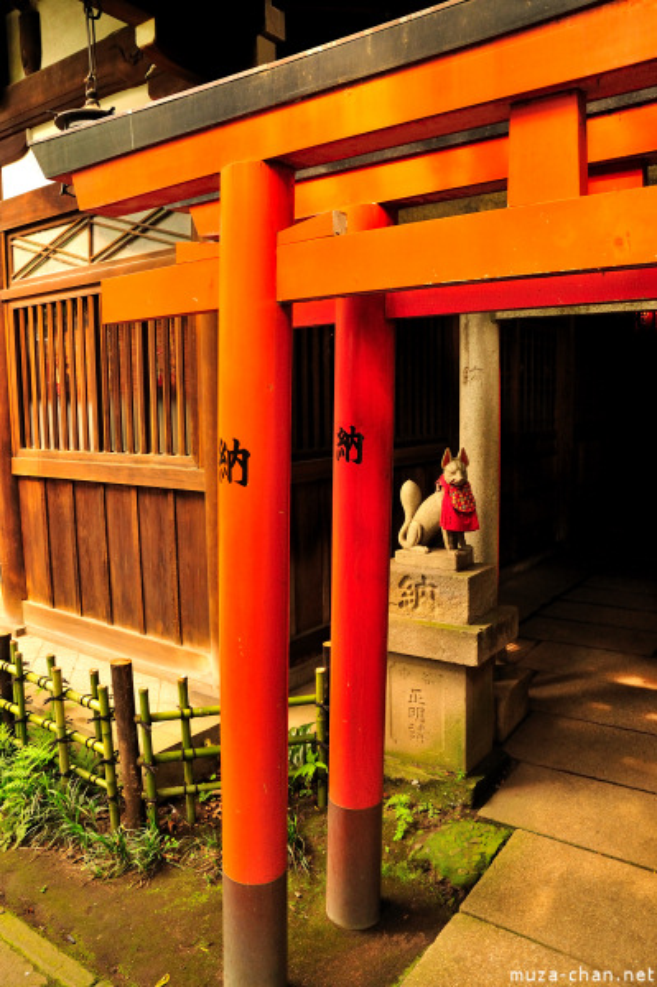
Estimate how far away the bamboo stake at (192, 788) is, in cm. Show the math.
Edges: (156, 793), (220, 786)
Actual size ≈ 38.9 cm
Size in the image = √((220 - 156)² + (793 - 786)²) = 64 px
Focal length ≈ 690 px
Depth = focal length × actual size / size in the image = 690 × 38.9 / 64 = 419.4 cm
